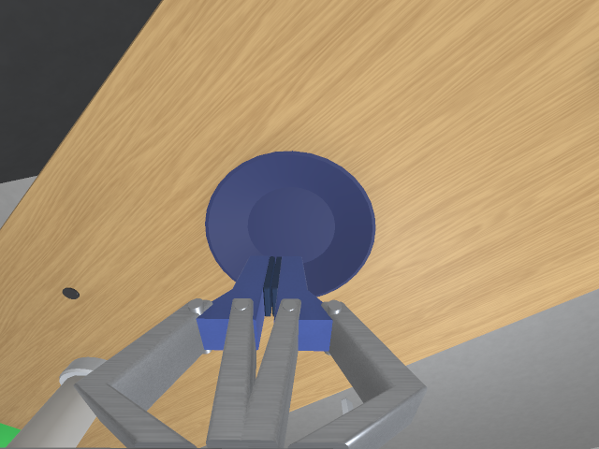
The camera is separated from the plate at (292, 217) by 21.5 cm.
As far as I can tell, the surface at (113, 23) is 50.0 cm from the camera.
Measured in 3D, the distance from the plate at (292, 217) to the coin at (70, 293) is 30.0 cm.
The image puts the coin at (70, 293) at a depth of 26.4 cm.
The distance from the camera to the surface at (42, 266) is 24.8 cm.
